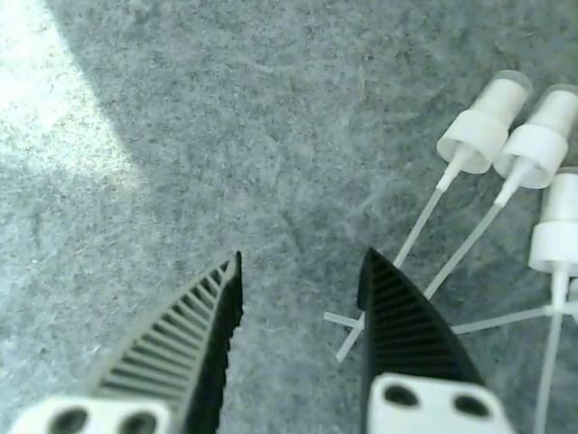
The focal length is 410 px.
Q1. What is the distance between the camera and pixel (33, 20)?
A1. 195 millimetres

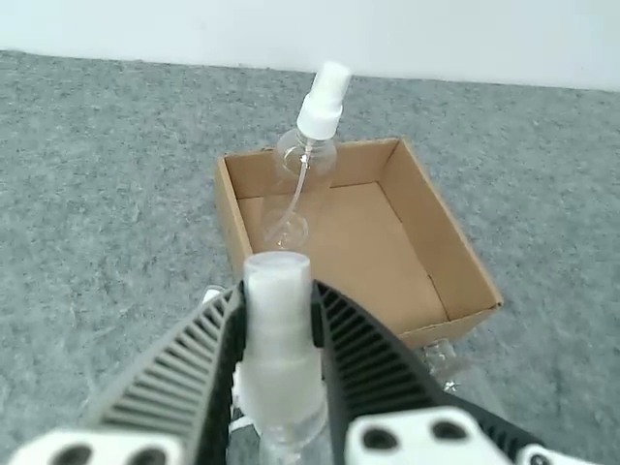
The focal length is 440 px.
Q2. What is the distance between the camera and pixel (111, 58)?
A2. 402 millimetres

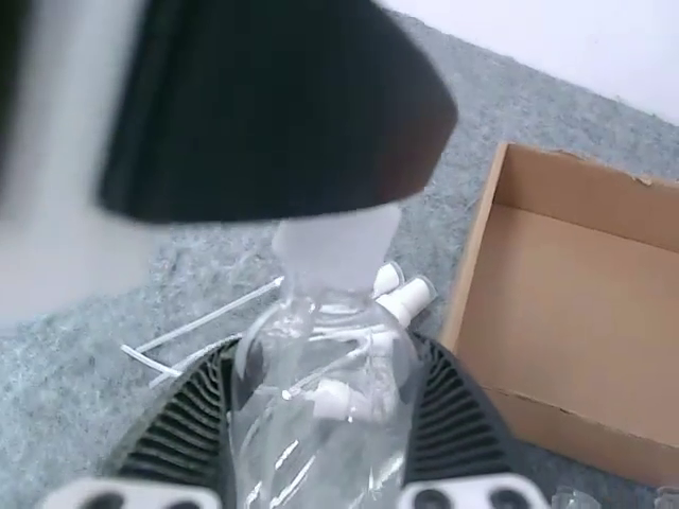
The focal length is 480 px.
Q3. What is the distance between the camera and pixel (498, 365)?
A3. 257 millimetres

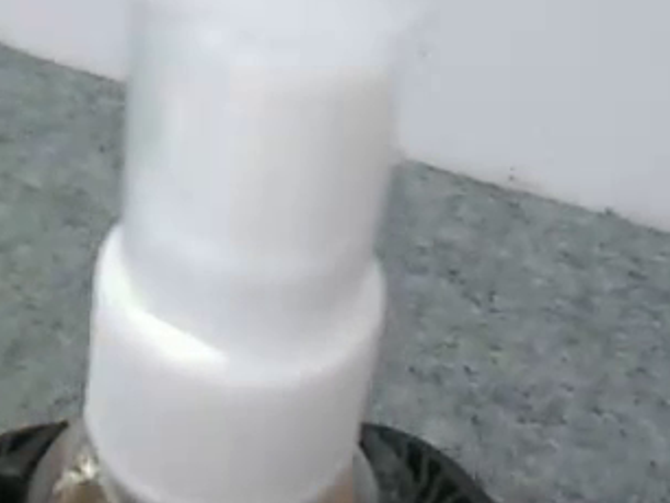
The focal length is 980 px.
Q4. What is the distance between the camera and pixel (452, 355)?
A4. 251 millimetres

